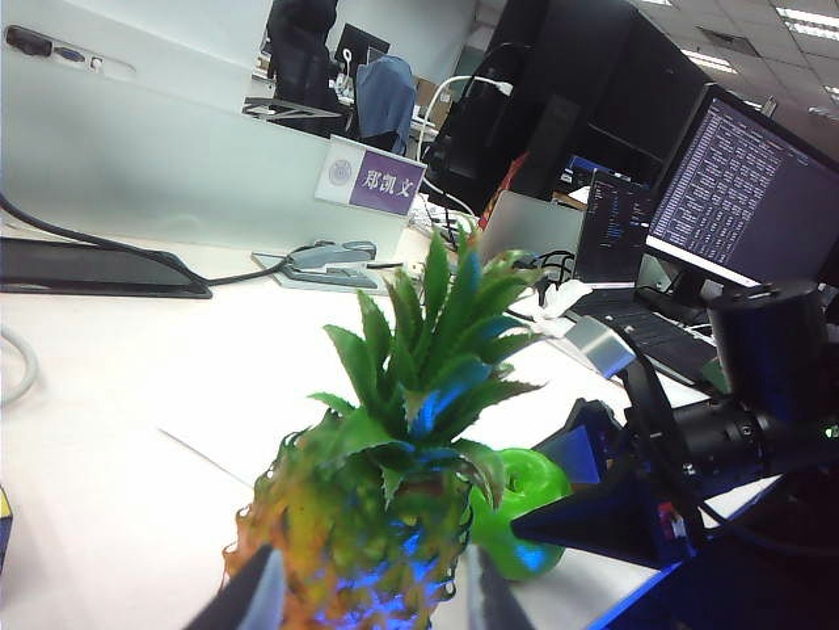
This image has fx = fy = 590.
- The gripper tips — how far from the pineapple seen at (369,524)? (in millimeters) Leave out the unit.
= 143
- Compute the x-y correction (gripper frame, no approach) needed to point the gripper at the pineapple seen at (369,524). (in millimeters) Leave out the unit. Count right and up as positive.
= (-16, -103)
